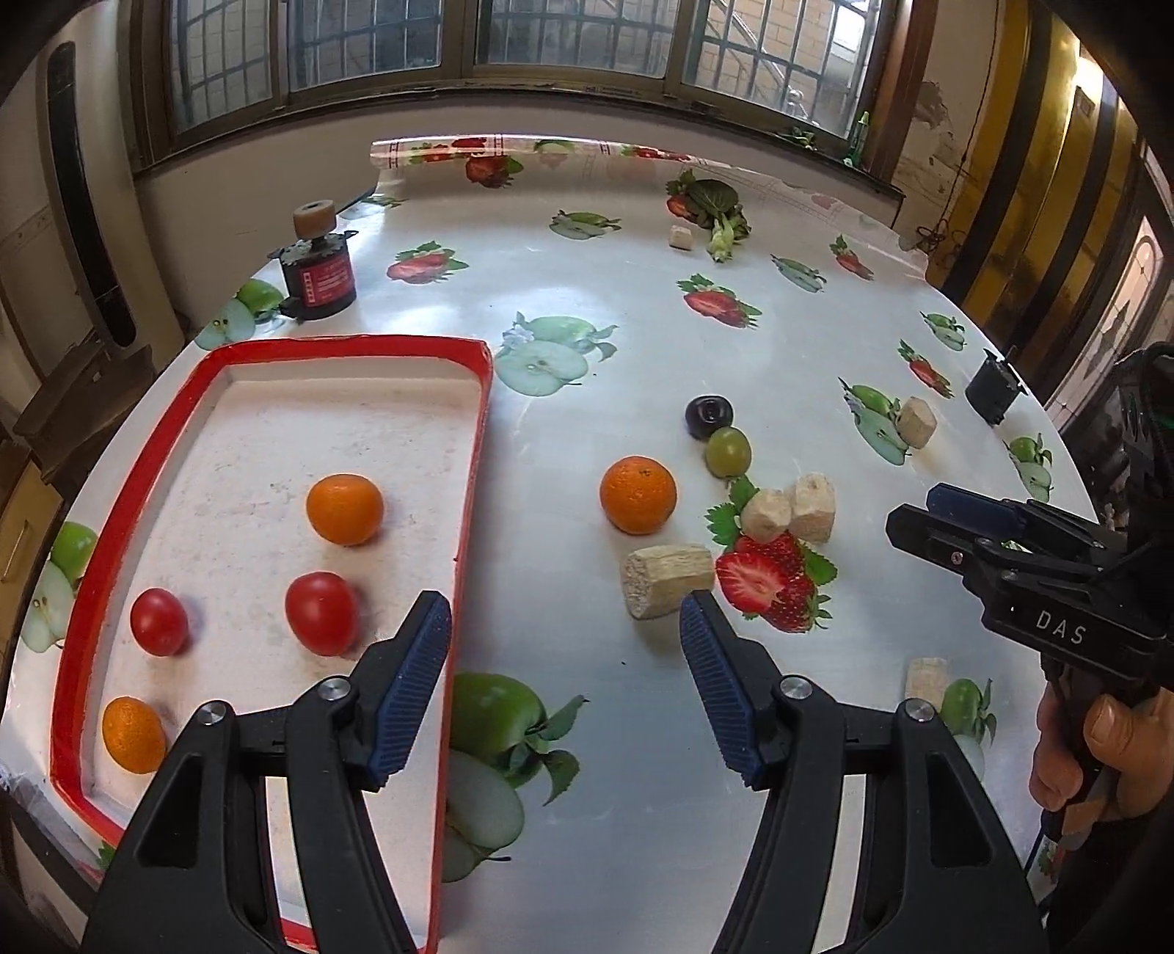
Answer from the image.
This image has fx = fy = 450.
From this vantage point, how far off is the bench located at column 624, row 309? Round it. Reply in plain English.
Seen from the camera, the bench lies at a depth of 34 cm.

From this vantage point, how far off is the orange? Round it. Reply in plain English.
Seen from the camera, the orange lies at a depth of 20 cm.

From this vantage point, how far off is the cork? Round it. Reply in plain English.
Seen from the camera, the cork lies at a depth of 18 cm.

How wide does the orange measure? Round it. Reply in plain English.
From the image, the width of the orange is estimated at 4 cm.

